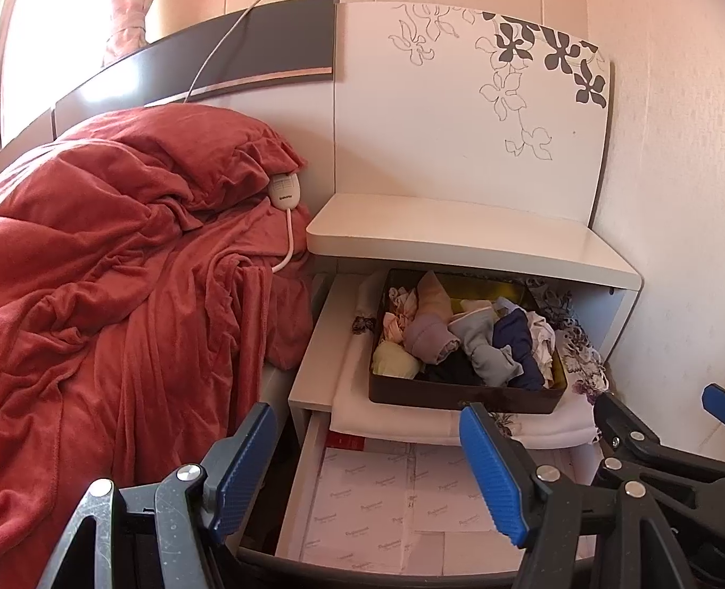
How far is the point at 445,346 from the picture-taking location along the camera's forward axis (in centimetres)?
40.2

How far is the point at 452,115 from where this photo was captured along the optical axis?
509 mm

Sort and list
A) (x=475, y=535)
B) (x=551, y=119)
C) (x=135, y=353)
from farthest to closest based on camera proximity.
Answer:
(x=551, y=119), (x=475, y=535), (x=135, y=353)

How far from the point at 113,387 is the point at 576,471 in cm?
62.4

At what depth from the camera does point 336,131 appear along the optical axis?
559mm

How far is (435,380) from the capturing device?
40.6 centimetres

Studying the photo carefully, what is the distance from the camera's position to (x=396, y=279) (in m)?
0.61

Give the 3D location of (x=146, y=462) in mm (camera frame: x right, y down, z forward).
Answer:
(-191, 143, 213)

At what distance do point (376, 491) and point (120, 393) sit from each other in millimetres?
362

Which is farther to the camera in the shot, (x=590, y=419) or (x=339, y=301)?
(x=339, y=301)

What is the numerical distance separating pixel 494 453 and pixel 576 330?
57.4cm

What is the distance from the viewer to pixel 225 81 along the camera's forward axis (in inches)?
20.06

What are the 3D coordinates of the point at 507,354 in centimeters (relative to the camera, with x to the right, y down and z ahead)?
(18.5, 7.5, 38.5)

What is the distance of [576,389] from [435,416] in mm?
229

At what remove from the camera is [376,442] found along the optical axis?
48.2 cm

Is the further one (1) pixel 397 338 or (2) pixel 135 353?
(1) pixel 397 338

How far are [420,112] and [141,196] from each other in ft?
1.53

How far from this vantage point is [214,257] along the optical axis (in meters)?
0.34

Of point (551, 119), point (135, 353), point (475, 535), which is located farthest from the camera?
point (551, 119)

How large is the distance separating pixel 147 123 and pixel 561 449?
84.0 cm

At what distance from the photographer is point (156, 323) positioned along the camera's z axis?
266mm

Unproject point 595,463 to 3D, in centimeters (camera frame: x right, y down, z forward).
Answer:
(35.4, 25.0, 35.3)

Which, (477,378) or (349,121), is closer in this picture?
(477,378)
